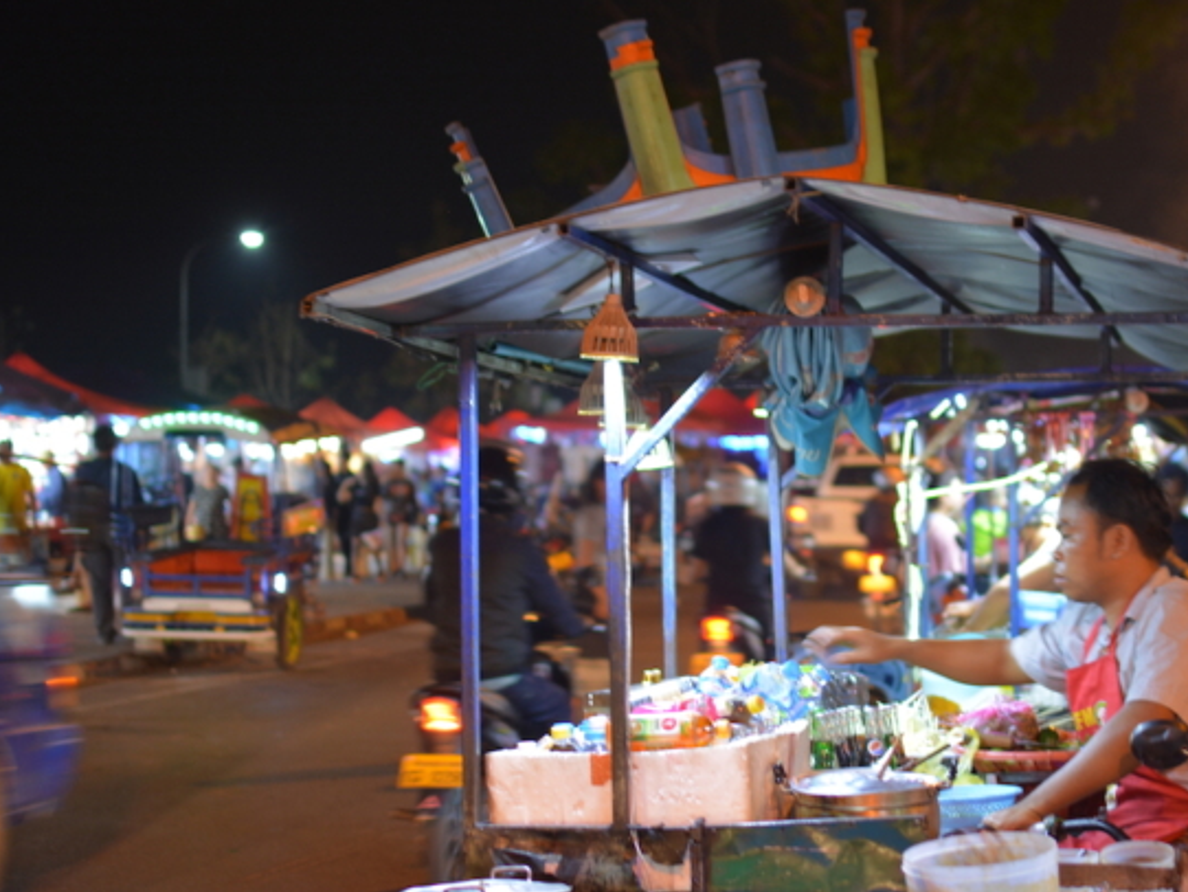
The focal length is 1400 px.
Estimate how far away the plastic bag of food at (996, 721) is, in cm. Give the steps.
Edge pixels: (955, 723), (1036, 715)
Real span ≈ 34.3 cm
Apparent span = √((1036 - 955)² + (723 - 715)²) = 81 px
Depth = focal length · real span / apparent span = 1400 · 34.3 / 81 = 592.8 cm
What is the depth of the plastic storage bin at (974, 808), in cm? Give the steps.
Edge pixels: (938, 806), (1022, 793)
Real span ≈ 26.7 cm
Apparent span = √((1022 - 938)² + (806 - 793)²) = 85 px
Depth = focal length · real span / apparent span = 1400 · 26.7 / 85 = 439.8 cm
